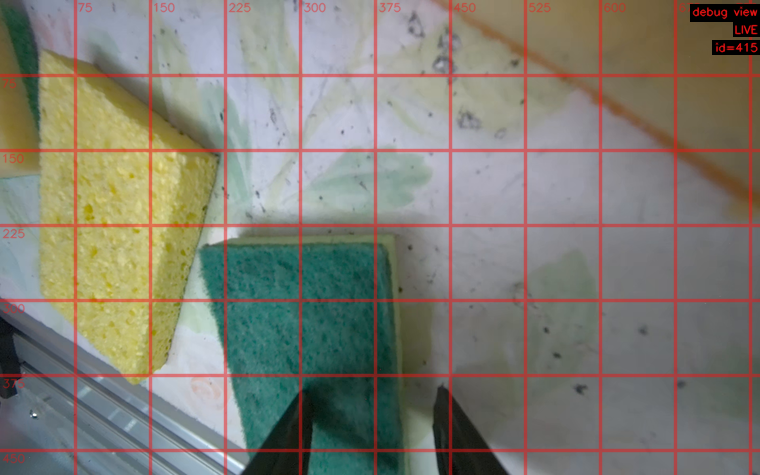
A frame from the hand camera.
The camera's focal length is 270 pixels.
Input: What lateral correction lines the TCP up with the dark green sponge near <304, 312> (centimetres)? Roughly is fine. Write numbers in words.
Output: left: two centimetres
